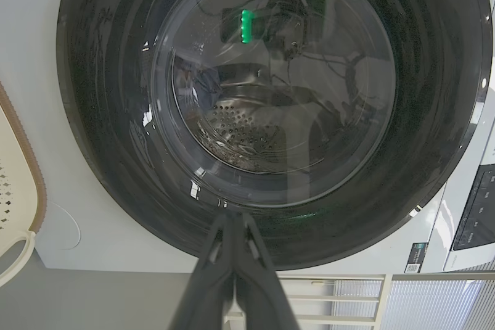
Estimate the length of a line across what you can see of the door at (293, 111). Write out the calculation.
Actual span ≈ 42.1 cm
Endpoints: (66, 111), (471, 111)
Span in pixels = 471 - 66 = 405 px
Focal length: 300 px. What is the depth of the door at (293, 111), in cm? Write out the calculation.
Depth = focal length · actual span / span in pixels = 300 · 42.1 / 405 = 31.2 cm
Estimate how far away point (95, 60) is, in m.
0.308
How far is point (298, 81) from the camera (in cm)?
34.7
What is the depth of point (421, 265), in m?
0.439
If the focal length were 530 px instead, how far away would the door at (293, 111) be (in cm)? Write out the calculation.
Depth = focal length · actual span / span in pixels = 530 · 42.1 / 405 = 55.1 cm
